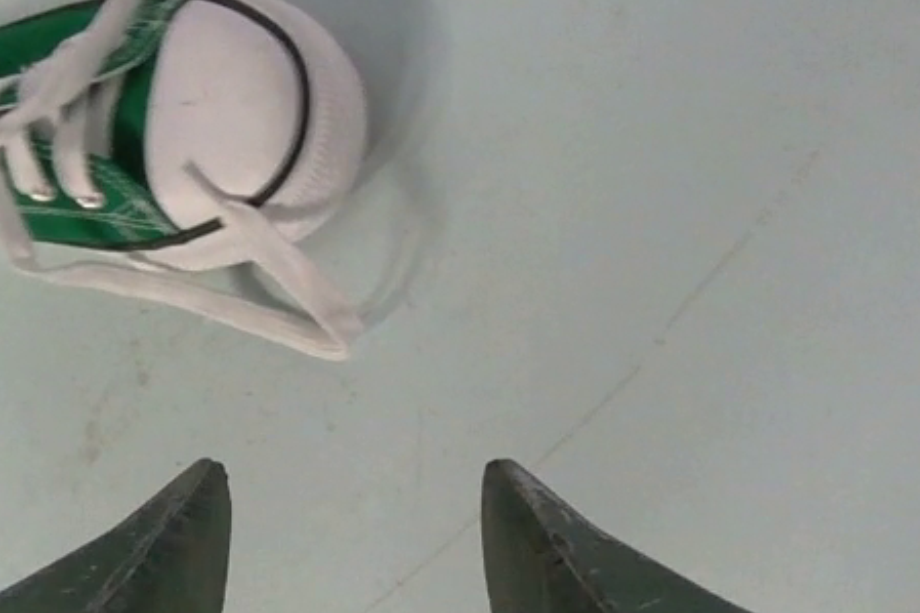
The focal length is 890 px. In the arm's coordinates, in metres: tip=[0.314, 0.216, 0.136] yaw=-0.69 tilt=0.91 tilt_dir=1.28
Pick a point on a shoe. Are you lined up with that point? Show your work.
Shoe: pixel (134, 128)
Where the gripper would land if it went straight down: (551, 401)
Offset right in the picture ≈ -0.117 m
Offset up in the picture ≈ 0.085 m
Picture right, in the arm's axes = (cos(yaw), sin(yaw)) = (cos(-0.69), sin(-0.69)) = (0.771, -0.637)
Picture up, in the arm's axes = (-sin(yaw), cos(yaw)) = (0.637, 0.771)
Move = offset right * picture right + offset up * picture up = -0.117 * (0.771, -0.637) + 0.085 * (0.637, 0.771) = (-0.036, 0.140) m
Target = tip + move = (0.314, 0.216) + (-0.036, 0.140) = (0.278, 0.356) m
Distance to move = sqrt((-0.036)^2 + 0.140^2) = 0.145 m
Lined up (within 0.02 m)? 0.145 >= 0.02, so no
